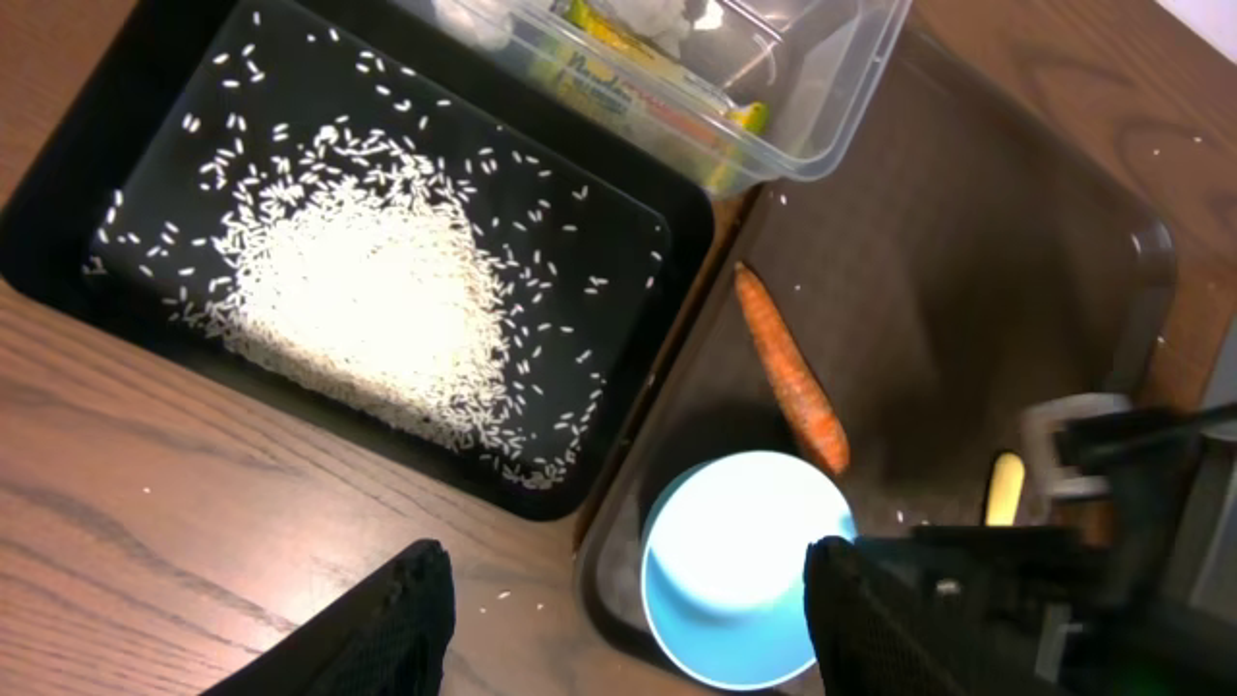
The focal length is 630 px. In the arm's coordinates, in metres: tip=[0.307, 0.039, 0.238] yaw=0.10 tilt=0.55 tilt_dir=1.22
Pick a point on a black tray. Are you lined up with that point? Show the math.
Black tray: pixel (118, 147)
Spot straight below the gripper: (499, 427)
Gap right in the picture: about -0.172 m
Gap up in the picture: about 0.128 m
Picture right, in the arm's axes = (cos(yaw), sin(yaw)) = (cos(0.10), sin(0.10)) = (0.995, 0.100)
Picture up, in the arm's axes = (-sin(yaw), cos(yaw)) = (-0.100, 0.995)
Move = gap right * picture right + gap up * picture up = -0.172 * (0.995, 0.100) + 0.128 * (-0.100, 0.995) = (-0.184, 0.110) m
Target = tip + move = (0.307, 0.039) + (-0.184, 0.110) = (0.123, 0.149) m
Length of the move = sqrt((-0.184)^2 + 0.110^2) = 0.214 m
Lined up (within 0.02 m)? 0.214 >= 0.02, so no
